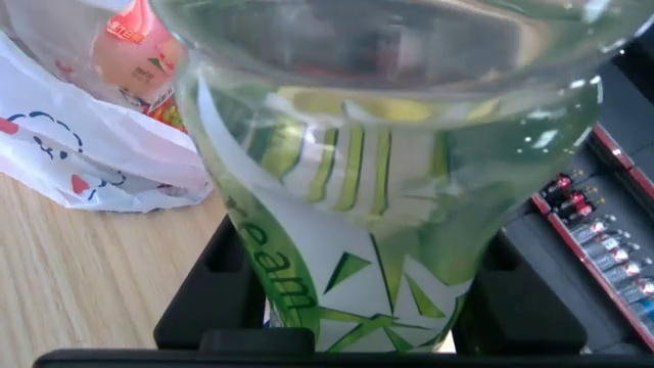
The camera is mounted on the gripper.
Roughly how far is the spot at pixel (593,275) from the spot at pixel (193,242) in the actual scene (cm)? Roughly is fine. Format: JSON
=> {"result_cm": 197}
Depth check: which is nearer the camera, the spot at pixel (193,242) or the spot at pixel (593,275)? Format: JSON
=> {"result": "spot at pixel (193,242)"}
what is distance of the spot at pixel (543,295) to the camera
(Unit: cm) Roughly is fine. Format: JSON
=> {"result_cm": 7}
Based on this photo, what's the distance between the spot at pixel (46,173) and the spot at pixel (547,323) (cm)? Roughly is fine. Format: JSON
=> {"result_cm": 25}
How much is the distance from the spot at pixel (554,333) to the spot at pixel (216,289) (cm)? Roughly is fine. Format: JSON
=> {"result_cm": 7}
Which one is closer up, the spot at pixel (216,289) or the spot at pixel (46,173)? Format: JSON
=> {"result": "spot at pixel (216,289)"}
